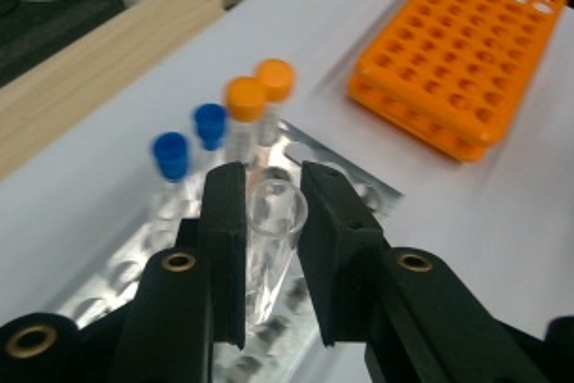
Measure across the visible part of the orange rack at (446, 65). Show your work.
Physical size ≈ 12.0 cm
Opposite edges: (393, 18), (525, 84)
Apparent size = √((525 − 393)² + (84 − 18)²) = 148 px
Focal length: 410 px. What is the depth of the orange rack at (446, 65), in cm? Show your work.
Distance from the camera = focal length × physical size ÷ apparent size = 410 × 12.0 ÷ 148 = 33.2 cm
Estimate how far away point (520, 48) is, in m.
0.357
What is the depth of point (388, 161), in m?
0.339
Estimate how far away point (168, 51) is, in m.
0.416
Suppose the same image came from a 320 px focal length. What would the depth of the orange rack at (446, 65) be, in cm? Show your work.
Distance from the camera = focal length × physical size ÷ apparent size = 320 × 12.0 ÷ 148 = 25.9 cm
